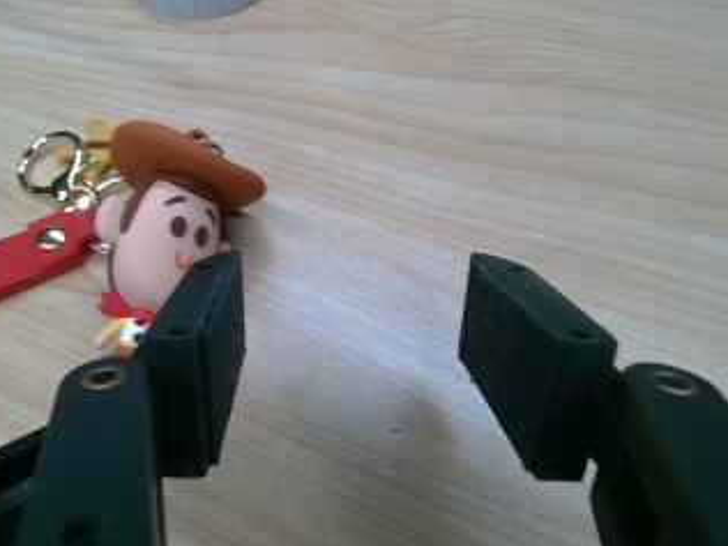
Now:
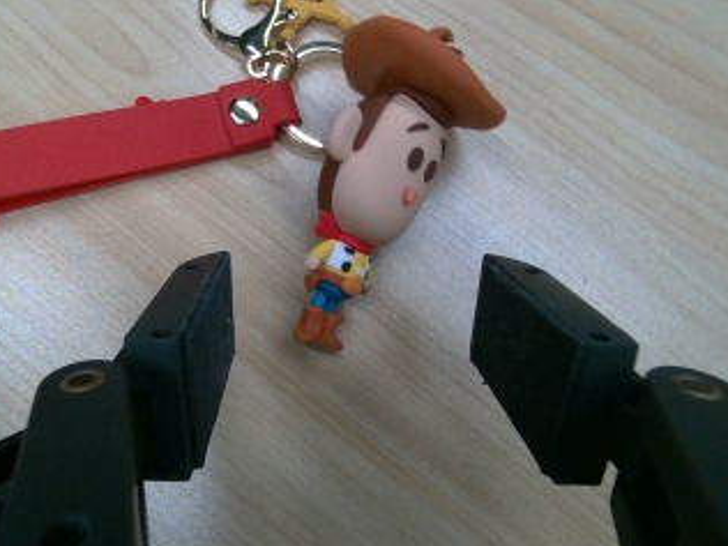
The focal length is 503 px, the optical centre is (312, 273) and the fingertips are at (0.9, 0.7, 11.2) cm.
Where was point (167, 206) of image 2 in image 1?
out of view
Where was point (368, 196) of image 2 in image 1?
[141, 268]
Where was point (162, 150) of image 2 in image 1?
out of view
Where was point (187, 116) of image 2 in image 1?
out of view
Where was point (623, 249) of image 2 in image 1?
[426, 274]
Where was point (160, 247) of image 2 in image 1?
out of view
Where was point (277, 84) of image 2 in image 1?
[81, 212]
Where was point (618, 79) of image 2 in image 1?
[384, 147]
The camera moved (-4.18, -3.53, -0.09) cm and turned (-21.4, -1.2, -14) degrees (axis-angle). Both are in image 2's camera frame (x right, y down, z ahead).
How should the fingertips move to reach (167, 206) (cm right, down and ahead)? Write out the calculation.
In image 1: out of view, so can't triangulate
Depth by eye ≈ 12.6 cm
Right of the camera = (x - centre x) * depth / focal length = (167 - 312) * 12.6 / 503 = -3.6 cm
Down from the camera = (y - centre y) * depth / focal length = (206 - 273) * 12.6 / 503 = -1.7 cm
Offset = (right, down, depth) - fingertips = (-3.6, -1.7, 12.6) - (0.9, 0.7, 11.2) = (-4.5, -2.4, 1.4) cm
Is that point where the fingertips would close? no
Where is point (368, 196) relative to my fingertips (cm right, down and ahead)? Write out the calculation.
In image 1: (141, 268)
Lens distortion: small
With the camera's turn undone = (141, 268) rotated by (21.4, 1.2, 14) degrees = (168, 27)
Disparity in x = 168 - 368 = -200 px
Pixels from centre = 168 - 312 = -144 px
Depth = (focal length * move right - pixels from centre * move ahead) / disparity = (503 * (-4.18) - (-144) * (-0.09)) / (-200) = (-2102.54 - 12.96) / (-200) = -2115.5 / (-200) = 10.6 cm
Right of the camera = (x - centre x) * depth / focal length = (368 - 312) * 10.6 / 503 = 1.2 cm
Down from the camera = (y - centre y) * depth / focal length = (196 - 273) * 10.6 / 503 = -1.6 cm
Offset = (right, down, depth) - fingertips = (1.2, -1.6, 10.6) - (0.9, 0.7, 11.2) = (0.3, -2.3, -0.6) cm
Is that point where the fingertips would close? no
